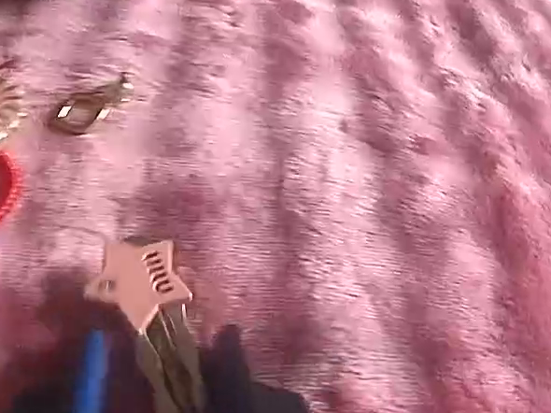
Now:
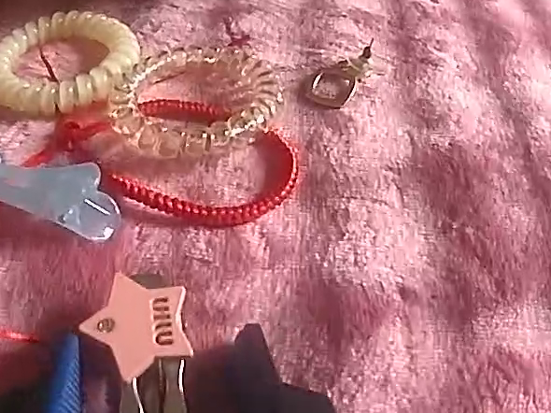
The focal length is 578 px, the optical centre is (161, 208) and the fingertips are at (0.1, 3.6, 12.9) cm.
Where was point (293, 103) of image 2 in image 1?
[38, 127]
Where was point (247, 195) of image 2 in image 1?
out of view
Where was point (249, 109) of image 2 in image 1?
out of view
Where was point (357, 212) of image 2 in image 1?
[65, 241]
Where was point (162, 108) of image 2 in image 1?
out of view
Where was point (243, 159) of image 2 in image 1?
out of view
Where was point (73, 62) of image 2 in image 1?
out of view
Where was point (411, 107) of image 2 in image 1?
[160, 135]
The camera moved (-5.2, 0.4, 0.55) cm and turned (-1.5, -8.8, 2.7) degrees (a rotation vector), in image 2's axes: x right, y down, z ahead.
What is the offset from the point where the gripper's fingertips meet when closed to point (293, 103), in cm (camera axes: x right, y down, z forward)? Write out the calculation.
In image 1: (38, 127)
Lens distortion: small
Corrected for the turn = (38, 127) rotated by (1.5, 8.8, -2.7) degrees = (124, 117)
Disparity in x = 124 − 293 = -169 px
Pixels from centre = 124 − 161 = -37 px
Depth = (focal length × move right − pixels from centre × move ahead) ÷ disparity = (578 × (-5.2) − (-37) × 0.55) ÷ (-169) = (-3005.6 − (-20.35)) ÷ (-169) = -2985.25 ÷ (-169) = 17.7 cm
Right of the camera ≈ 4.2 cm
Down from the camera ≈ -3.3 cm
Offset = (right, down, depth) − fingertips = (4.2, -3.3, 17.7) − (0.1, 3.6, 12.9) = (4.1, -6.9, 4.8) cm
If I closed now, would that point be between the fingertips? no
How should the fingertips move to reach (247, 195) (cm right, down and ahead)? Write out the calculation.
In image 1: out of view, so can't triangulate
Depth ≈ 14.8 cm
Right of the camera = (x − centre x) × depth ÷ focal length = (247 − 161) × 14.8 ÷ 578 = 2.2 cm
Down from the camera = (y − centre y) × depth ÷ focal length = (195 − 208) × 14.8 ÷ 578 = -0.3 cm
Offset = (right, down, depth) − fingertips = (2.2, -0.3, 14.8) − (0.1, 3.6, 12.9) = (2.1, -3.9, 1.9) cm
If I closed now, would that point be between the fingertips? no
